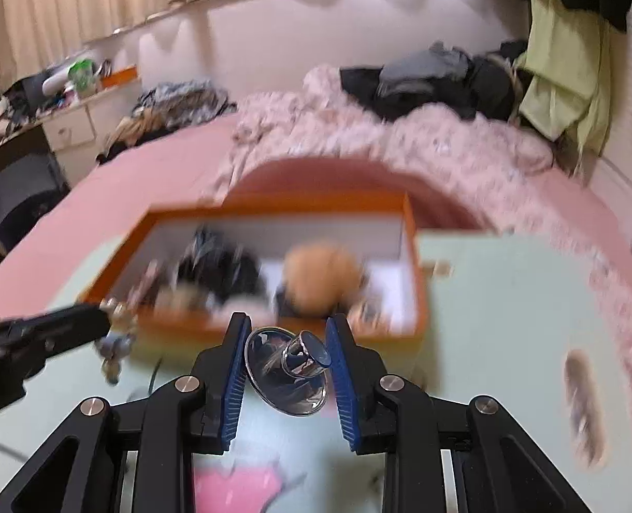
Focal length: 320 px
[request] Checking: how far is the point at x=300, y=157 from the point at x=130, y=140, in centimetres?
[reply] 115.5
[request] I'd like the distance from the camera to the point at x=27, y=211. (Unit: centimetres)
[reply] 113.5
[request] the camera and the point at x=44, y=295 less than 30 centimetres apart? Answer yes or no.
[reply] no
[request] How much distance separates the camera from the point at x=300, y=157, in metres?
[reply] 0.402
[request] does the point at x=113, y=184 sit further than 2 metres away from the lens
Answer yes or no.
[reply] no
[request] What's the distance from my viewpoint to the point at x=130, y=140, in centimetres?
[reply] 115.9
